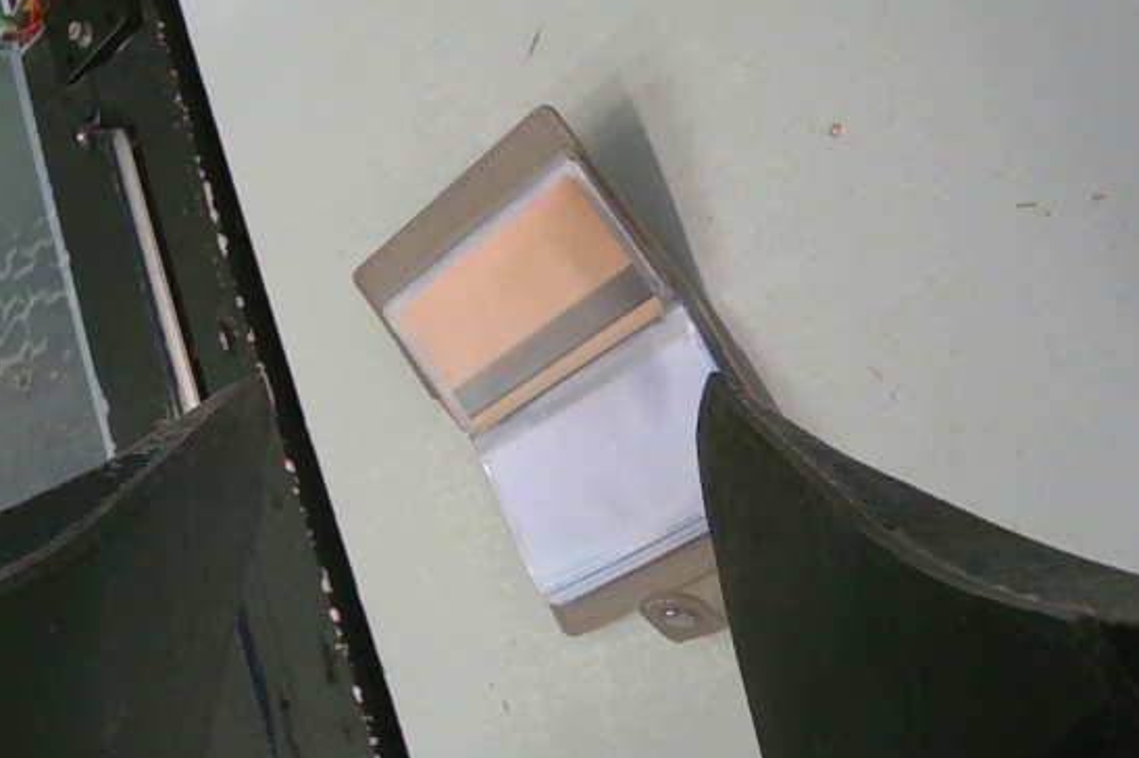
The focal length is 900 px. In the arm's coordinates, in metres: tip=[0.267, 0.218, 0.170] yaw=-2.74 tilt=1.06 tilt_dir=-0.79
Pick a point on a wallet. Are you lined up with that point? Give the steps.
Wallet: pixel (552, 330)
Where the gripper would land if lowered straight down: (766, 375)
Gap right in the image ≈ -0.069 m
Gap up in the image ≈ 0.015 m
Image right, in the arm's axes = (cos(yaw), sin(yaw)) = (cos(-2.74), sin(-2.74)) = (-0.920, -0.391)
Image up, in the arm's axes = (-sin(yaw), cos(yaw)) = (0.391, -0.920)
Move = gap right × image right + gap up × image up = -0.069 × (-0.920, -0.391) + 0.015 × (0.391, -0.920) = (0.069, 0.013) m
New position = tip + move = (0.267, 0.218) + (0.069, 0.013) = (0.336, 0.231) m
Length of the move = √(0.069² + 0.013²) = 0.070 m
Lined up (within 0.02 m)? 0.070 ≥ 0.02, so no
